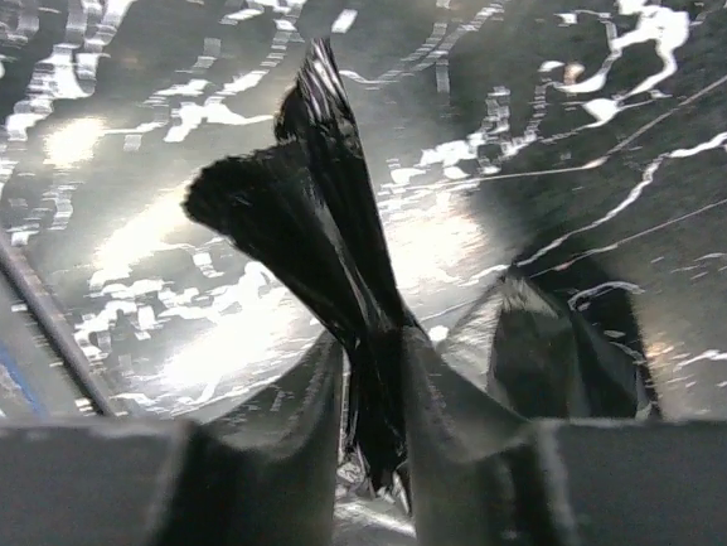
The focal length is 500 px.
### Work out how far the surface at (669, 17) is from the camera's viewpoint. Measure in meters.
0.159

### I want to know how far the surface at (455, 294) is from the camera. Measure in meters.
0.226

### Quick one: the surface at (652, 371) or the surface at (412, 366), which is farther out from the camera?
surface at (652, 371)

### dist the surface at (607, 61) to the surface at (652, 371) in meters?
0.124

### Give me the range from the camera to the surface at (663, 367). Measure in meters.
0.197

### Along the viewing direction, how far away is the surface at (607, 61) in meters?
0.170

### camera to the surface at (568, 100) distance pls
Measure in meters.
0.180

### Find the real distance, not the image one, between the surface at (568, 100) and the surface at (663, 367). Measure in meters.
0.114

